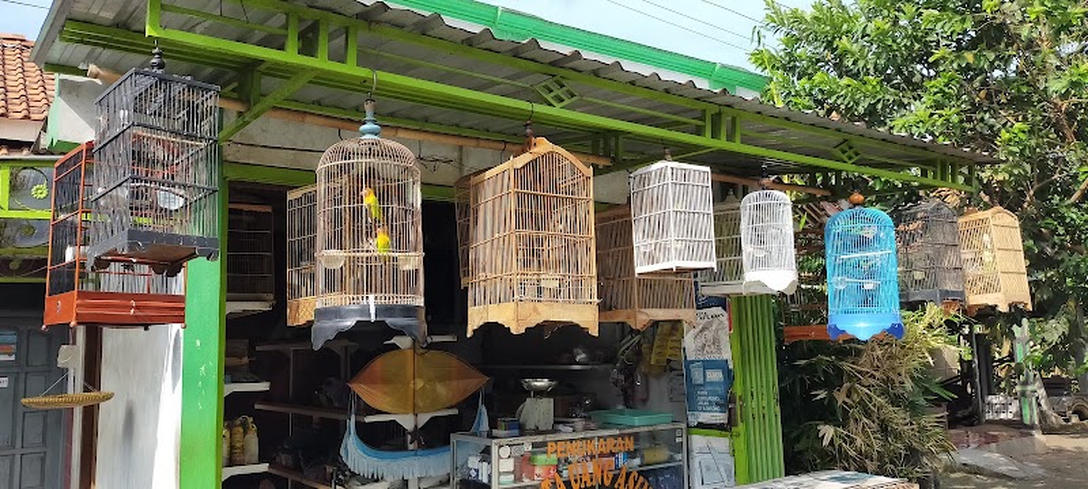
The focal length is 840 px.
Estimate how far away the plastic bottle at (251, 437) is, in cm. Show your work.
Edges: (251, 417), (251, 464)
Physical size ≈ 32.6 cm
Apparent size = 464 − 417 = 47 px
Distance = focal length × physical size ÷ apparent size = 840 × 32.6 ÷ 47 = 582.6 cm
